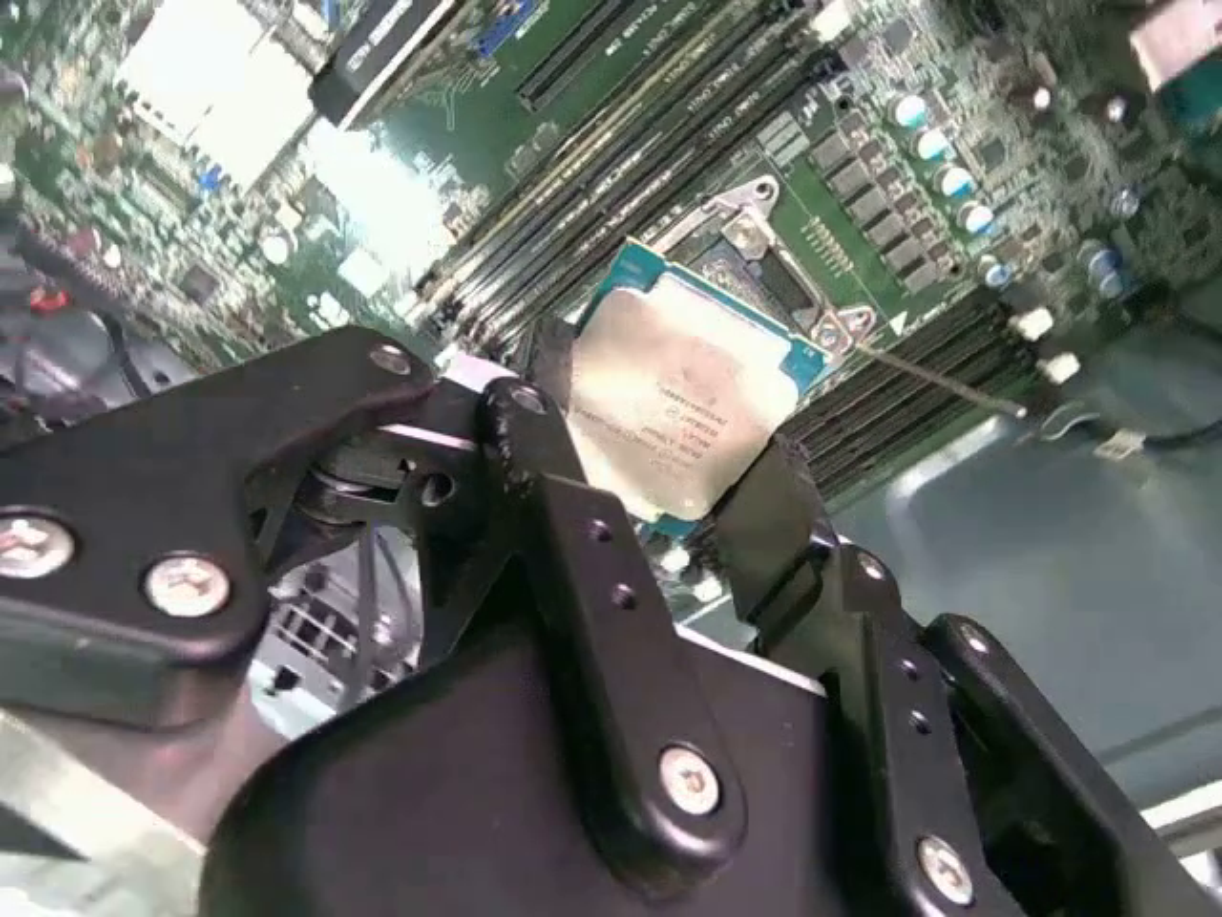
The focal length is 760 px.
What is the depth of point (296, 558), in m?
0.096
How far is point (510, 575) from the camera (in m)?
0.091
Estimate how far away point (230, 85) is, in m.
0.218
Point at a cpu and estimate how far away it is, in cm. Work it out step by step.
Location: (673, 400)
Opposite edges: (573, 339), (762, 450)
Size in the image = √((762 − 573)² + (450 − 339)²) = 219 px
True size ≈ 4.3 cm
Distance from the camera = focal length × true size ÷ size in the image = 760 × 4.3 ÷ 219 = 14.9 cm
